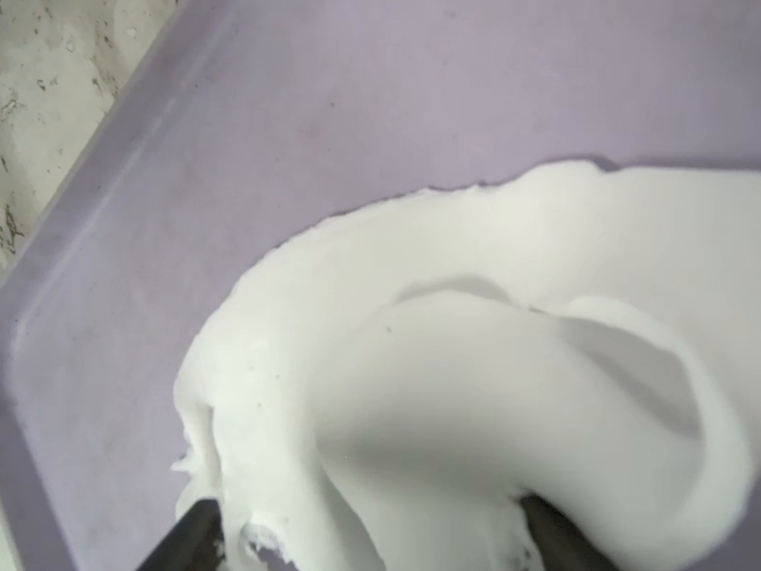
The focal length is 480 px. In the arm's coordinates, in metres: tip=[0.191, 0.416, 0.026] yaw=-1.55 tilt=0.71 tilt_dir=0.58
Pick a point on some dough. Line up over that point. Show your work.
Dough: at (561, 280)
Where the gripper would land: (396, 501)
Gap right in the picture: about 0.038 m
Gap up in the picture: about 0.047 m
Picture right, in the arm's axes = (cos(yaw), sin(yaw)) = (cos(-1.55), sin(-1.55)) = (0.021, -1.000)
Picture up, in the arm's axes = (-sin(yaw), cos(yaw)) = (1.000, 0.021)
Move = gap right * picture right + gap up * picture up = 0.038 * (0.021, -1.000) + 0.047 * (1.000, 0.021) = (0.048, -0.037) m
New position = tip + move = (0.191, 0.416) + (0.048, -0.037) = (0.239, 0.379) m
Length of the move = sqrt(0.048^2 + (-0.037)^2) = 0.061 m
Lined up to begin with (within 0.02 m)? 0.061 >= 0.02, so no
